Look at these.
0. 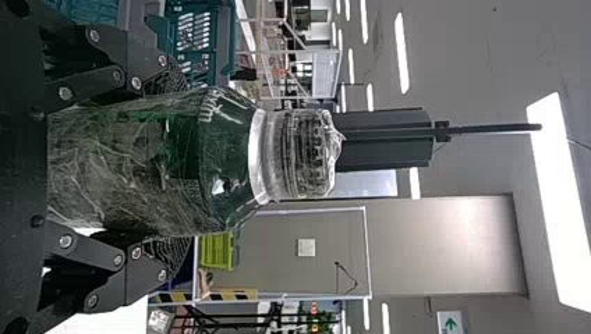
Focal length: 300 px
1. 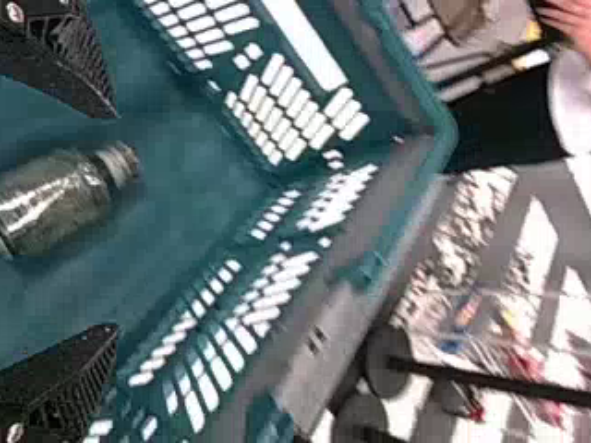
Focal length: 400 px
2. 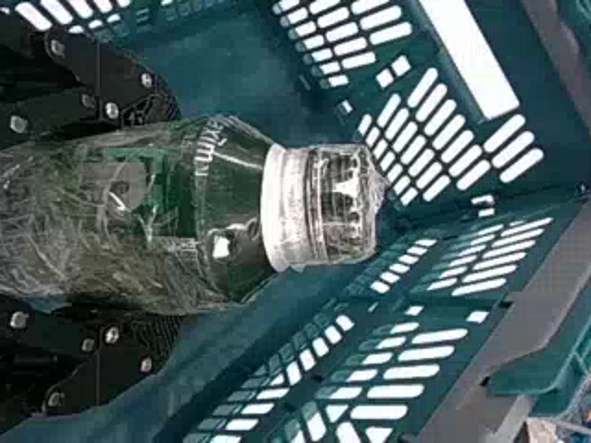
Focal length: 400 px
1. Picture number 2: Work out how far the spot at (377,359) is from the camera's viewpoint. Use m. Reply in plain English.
0.23 m, roughly.
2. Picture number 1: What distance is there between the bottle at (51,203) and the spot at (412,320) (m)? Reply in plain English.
Roughly 1.94 m in a straight line.
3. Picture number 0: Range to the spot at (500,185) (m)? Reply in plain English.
That's 2.34 m.
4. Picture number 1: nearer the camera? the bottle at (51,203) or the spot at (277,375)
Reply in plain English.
Pretty sure it's the spot at (277,375).
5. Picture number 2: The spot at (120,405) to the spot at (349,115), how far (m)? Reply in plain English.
0.31 m or so.
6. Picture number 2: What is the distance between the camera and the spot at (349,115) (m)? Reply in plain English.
The camera is 0.39 m from the spot at (349,115).
